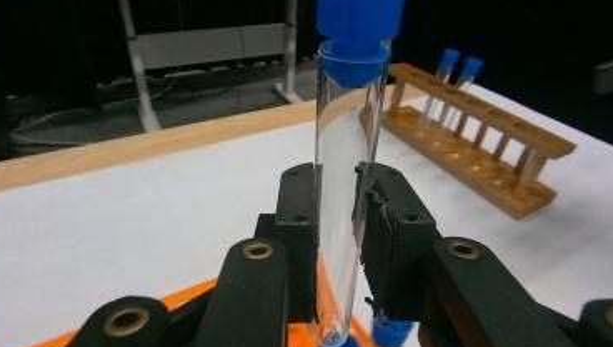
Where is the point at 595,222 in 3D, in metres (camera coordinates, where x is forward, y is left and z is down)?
(0.387, -0.311, 0.053)

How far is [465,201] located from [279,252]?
14.89 inches

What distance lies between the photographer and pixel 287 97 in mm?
2008

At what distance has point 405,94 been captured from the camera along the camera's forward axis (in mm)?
684

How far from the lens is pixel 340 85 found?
6.2cm

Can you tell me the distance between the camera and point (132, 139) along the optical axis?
0.496 meters

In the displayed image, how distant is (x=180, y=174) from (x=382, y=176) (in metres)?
0.352

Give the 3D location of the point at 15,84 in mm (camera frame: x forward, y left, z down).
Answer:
(1630, 1318, -404)

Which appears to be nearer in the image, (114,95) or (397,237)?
(397,237)

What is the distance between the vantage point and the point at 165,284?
0.287m

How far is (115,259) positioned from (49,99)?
171.4cm

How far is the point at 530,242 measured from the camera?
35.5 cm

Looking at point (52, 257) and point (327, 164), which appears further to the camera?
point (52, 257)

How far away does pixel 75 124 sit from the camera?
168.7 centimetres

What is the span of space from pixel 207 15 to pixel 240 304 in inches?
84.91

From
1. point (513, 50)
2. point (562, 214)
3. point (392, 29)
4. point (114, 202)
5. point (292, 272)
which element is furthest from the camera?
point (513, 50)

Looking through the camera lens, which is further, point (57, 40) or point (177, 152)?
point (57, 40)

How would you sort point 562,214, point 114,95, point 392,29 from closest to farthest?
point 392,29 → point 562,214 → point 114,95

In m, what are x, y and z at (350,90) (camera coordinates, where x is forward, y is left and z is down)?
(0.062, -0.008, -0.014)

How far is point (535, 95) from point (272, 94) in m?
1.351

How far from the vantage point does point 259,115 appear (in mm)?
575

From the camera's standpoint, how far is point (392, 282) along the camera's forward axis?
7.9cm

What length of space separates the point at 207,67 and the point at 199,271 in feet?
6.996
